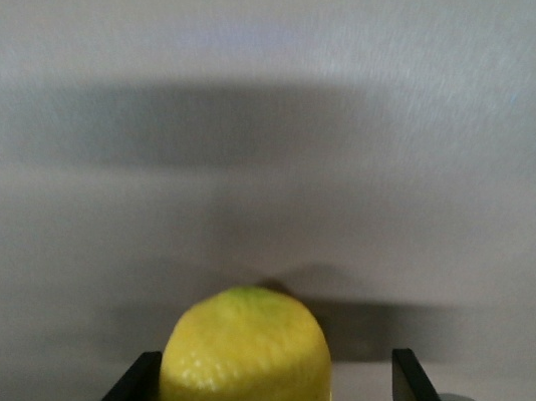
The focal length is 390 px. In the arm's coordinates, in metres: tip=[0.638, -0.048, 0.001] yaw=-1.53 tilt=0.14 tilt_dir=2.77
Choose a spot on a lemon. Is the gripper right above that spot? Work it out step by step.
Lemon: pixel (248, 378)
Going straight down, the gripper lands at: (279, 355)
Gap right in the picture: about -0.004 m
Gap up in the picture: about 0.020 m (as if seen from straight overhead; perspective puts the point's pixel below the landing spot)
Picture right, in the arm's axes = (cos(yaw), sin(yaw)) = (cos(-1.53), sin(-1.53)) = (0.041, -0.999)
Picture up, in the arm's axes = (-sin(yaw), cos(yaw)) = (0.999, 0.041)
Move = gap right * picture right + gap up * picture up = -0.004 * (0.041, -0.999) + 0.020 * (0.999, 0.041) = (0.020, 0.005) m
Target = tip + move = (0.638, -0.048) + (0.020, 0.005) = (0.658, -0.043) m
Length of the move = sqrt(0.020^2 + 0.005^2) = 0.021 m
Lined up (within 0.02 m)? 0.021 >= 0.02, so no
